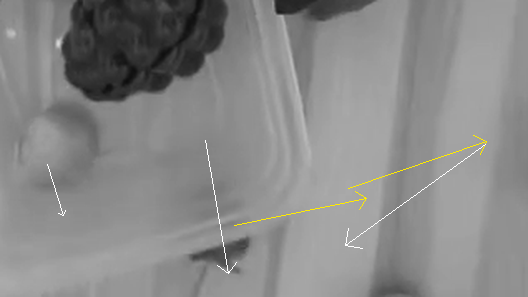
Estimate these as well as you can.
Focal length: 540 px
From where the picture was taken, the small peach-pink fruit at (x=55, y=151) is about 19 cm away.
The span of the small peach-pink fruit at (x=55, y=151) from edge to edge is 3 cm.
